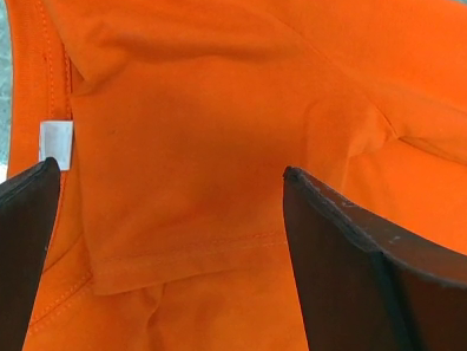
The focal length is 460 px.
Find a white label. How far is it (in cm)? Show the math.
Position in the image: (57, 134)
Endpoints: (39, 145), (71, 145)
Span in pixels = 71 - 39 = 32 px
Real span ≈ 1.6 cm
Distance from the camera = focal length × real span / span in pixels = 460 × 1.6 / 32 = 23.0 cm
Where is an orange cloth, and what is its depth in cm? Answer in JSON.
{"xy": [217, 51], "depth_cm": 23.9}
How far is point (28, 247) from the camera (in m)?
0.12
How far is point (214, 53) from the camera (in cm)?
23.9
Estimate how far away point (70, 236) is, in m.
0.24
